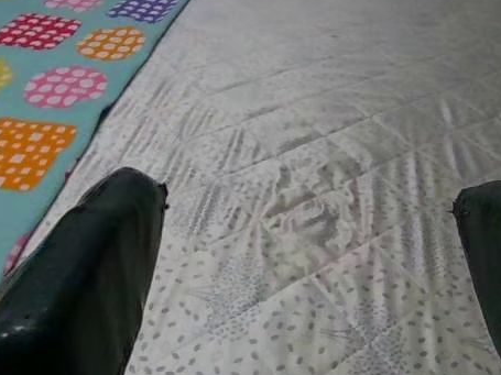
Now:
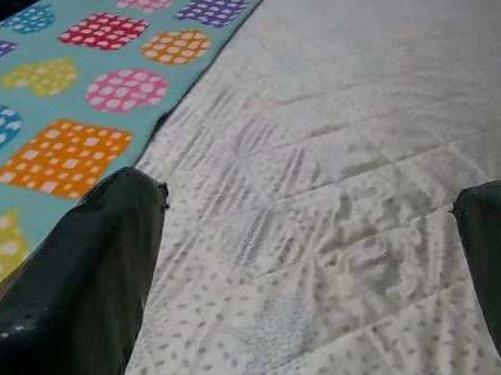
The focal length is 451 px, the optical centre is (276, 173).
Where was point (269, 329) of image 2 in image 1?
[225, 286]
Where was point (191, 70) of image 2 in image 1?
[129, 65]
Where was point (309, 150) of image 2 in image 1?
[249, 130]
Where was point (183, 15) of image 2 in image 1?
[115, 13]
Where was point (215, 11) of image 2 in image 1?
[147, 8]
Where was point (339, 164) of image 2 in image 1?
[277, 140]
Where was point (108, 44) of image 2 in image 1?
[41, 44]
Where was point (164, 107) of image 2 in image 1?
[106, 100]
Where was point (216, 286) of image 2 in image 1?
[172, 255]
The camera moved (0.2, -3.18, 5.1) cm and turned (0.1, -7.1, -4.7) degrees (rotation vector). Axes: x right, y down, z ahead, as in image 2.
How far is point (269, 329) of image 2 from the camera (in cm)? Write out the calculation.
In image 1: (225, 286)
Lens distortion: small
Corrected for the turn = (225, 286) rotated by (-0.1, 7.1, 4.7) degrees = (272, 284)
Parallax in y = 284 - 329 = -45 px
Pixels from centre = 284 - 173 = 111 px
Depth = (focal length × move down - pixels from centre × move ahead) / parallax = (451 × (-3.18) - 111 × 5.1) / (-45) = (-1434.18 - 566.1) / (-45) = -2000.28 / (-45) = 44.5 cm
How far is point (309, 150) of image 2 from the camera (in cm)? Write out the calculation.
In image 1: (249, 130)
Lens distortion: small
Corrected for the turn = (249, 130) rotated by (-0.1, 7.1, 4.7) degrees = (308, 131)
Parallax in y = 131 - 150 = -19 px
Pixels from centre = 131 - 173 = -42 px
Depth = (focal length × move down - pixels from centre × move ahead) / parallax = (451 × (-3.18) - (-42) × 5.1) / (-19) = (-1434.18 - (-214.2)) / (-19) = -1219.98 / (-19) = 64.2 cm
